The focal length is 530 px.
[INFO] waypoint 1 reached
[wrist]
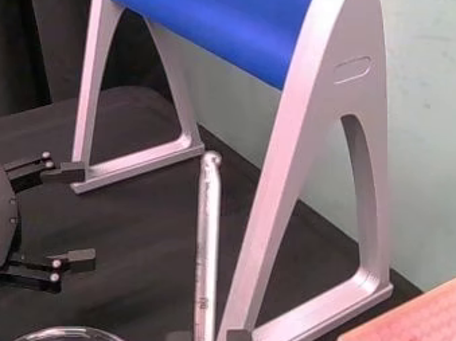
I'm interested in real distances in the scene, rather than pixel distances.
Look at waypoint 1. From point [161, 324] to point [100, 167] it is 22 cm.
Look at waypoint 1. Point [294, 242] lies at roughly 51 cm from the camera.
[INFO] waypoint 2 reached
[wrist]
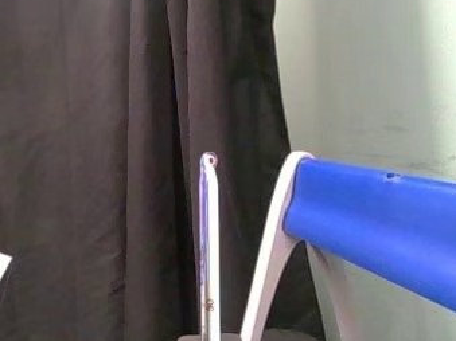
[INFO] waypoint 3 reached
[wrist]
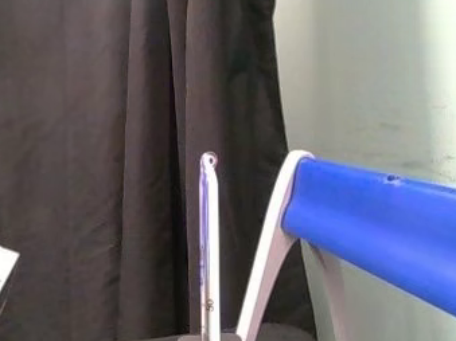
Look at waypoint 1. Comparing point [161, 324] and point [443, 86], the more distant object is point [443, 86].
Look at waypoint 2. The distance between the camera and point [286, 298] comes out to 110 cm.
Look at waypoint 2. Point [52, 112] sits 115 cm from the camera.
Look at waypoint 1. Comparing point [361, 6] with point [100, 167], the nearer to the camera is point [361, 6].
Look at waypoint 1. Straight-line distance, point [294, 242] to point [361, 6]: 28 cm.
